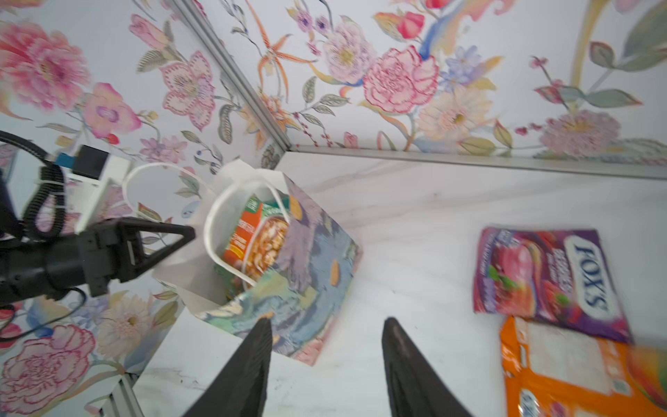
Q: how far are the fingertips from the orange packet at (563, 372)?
I'd put it at 33.8 centimeters.
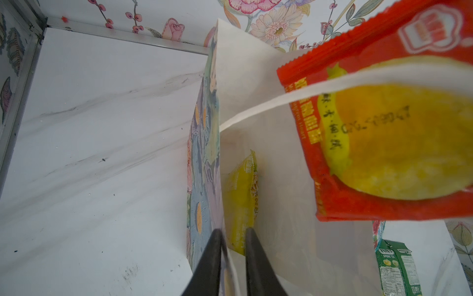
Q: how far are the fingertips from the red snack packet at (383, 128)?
I'd put it at 9.0 centimeters.
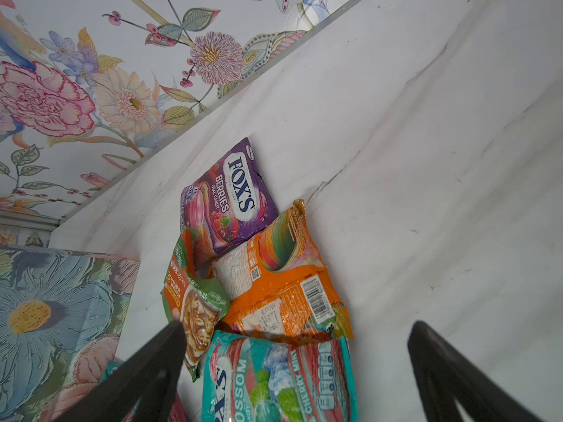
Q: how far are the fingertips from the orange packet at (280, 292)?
I'd put it at 13.4 centimeters.
